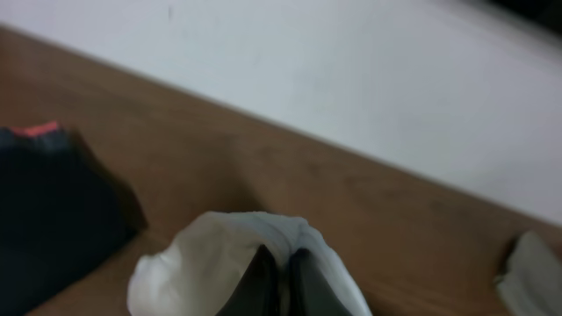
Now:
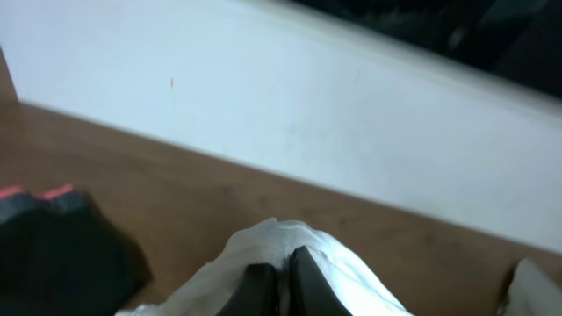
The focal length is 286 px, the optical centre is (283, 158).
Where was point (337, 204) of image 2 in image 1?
[344, 163]
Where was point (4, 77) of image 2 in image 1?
out of view
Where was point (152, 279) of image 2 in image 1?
[146, 227]
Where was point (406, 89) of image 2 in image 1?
[437, 39]
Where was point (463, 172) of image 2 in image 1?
[483, 138]
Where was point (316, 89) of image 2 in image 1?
[334, 33]
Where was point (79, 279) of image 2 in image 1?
[66, 224]
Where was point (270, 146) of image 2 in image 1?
[278, 95]
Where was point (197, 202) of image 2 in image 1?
[196, 150]
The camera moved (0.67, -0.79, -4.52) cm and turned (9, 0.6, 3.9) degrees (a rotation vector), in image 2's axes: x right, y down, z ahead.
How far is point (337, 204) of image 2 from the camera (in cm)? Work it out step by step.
In image 1: (344, 163)
Lens distortion: small
With the camera's turn undone = (344, 163) rotated by (-9, -0.6, -3.9) degrees = (343, 204)
Disparity in x = 343 - 337 = 6 px, too small to triangulate
Estimated depth ≈ 72.1 cm
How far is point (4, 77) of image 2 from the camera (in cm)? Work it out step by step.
In image 1: out of view, so can't triangulate
Estimated depth ≈ 62.5 cm
